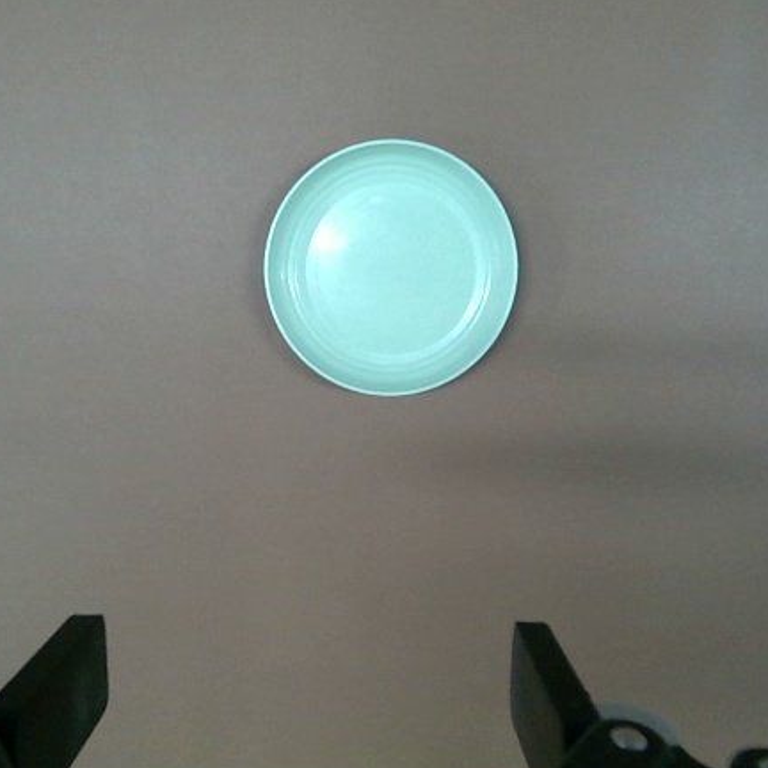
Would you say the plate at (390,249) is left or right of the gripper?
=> right
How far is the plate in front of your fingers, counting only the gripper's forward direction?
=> about 41.1 cm
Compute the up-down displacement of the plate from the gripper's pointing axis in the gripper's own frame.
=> up by 14.5 cm
